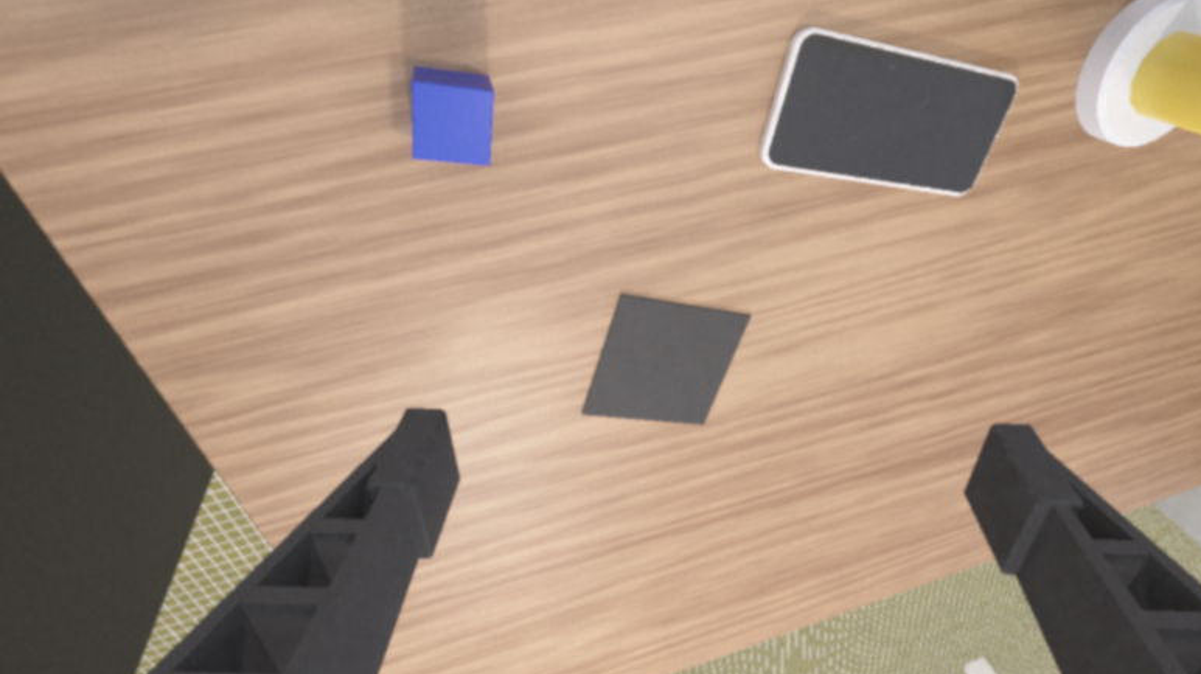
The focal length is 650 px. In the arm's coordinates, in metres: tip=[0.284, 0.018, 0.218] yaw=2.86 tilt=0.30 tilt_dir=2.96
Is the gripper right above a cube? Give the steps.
Cube: pixel (451, 115)
Spot straight below the gripper: (533, 102)
Error right in the picture ≈ -0.040 m
Error up in the picture ≈ 0.004 m
Picture right, in the arm's axes = (cos(yaw), sin(yaw)) = (cos(2.86), sin(2.86)) = (-0.961, 0.278)
Picture up, in the arm's axes = (-sin(yaw), cos(yaw)) = (-0.278, -0.961)
Move = error right × picture right + error up × picture up = -0.040 × (-0.961, 0.278) + 0.004 × (-0.278, -0.961) = (0.037, -0.015) m
Target = tip + move = (0.284, 0.018) + (0.037, -0.015) = (0.321, 0.003) m
Distance to move = √(0.037² + (-0.015)²) = 0.040 m
Lined up (within 0.02 m)? 0.040 ≥ 0.02, so no
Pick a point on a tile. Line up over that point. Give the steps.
Tile: pixel (664, 361)
Spot straight below the gripper: (533, 102)
Error right in the picture ≈ 0.071 m
Error up in the picture ≈ -0.168 m
Picture right, in the arm's axes = (cos(yaw), sin(yaw)) = (cos(2.86), sin(2.86)) = (-0.961, 0.278)
Picture up, in the arm's axes = (-sin(yaw), cos(yaw)) = (-0.278, -0.961)
Move = error right × picture right + error up × picture up = 0.071 × (-0.961, 0.278) + (-0.168) × (-0.278, -0.961) = (-0.022, 0.181) m
Target = tip + move = (0.284, 0.018) + (-0.022, 0.181) = (0.262, 0.199) m
Distance to move = √((-0.022)² + 0.181²) = 0.182 m
Already lined up (within 0.02 m)? 0.182 ≥ 0.02, so no
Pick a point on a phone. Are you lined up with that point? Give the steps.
Phone: pixel (883, 114)
Spot straight below the gripper: (533, 102)
Error right in the picture ≈ 0.196 m
Error up in the picture ≈ -0.013 m
Picture right, in the arm's axes = (cos(yaw), sin(yaw)) = (cos(2.86), sin(2.86)) = (-0.961, 0.278)
Picture up, in the arm's axes = (-sin(yaw), cos(yaw)) = (-0.278, -0.961)
Move = error right × picture right + error up × picture up = 0.196 × (-0.961, 0.278) + (-0.013) × (-0.278, -0.961) = (-0.185, 0.067) m
Target = tip + move = (0.284, 0.018) + (-0.185, 0.067) = (0.099, 0.085) m
Distance to move = √((-0.185)² + 0.067²) = 0.197 m
Lined up (within 0.02 m)? 0.197 ≥ 0.02, so no
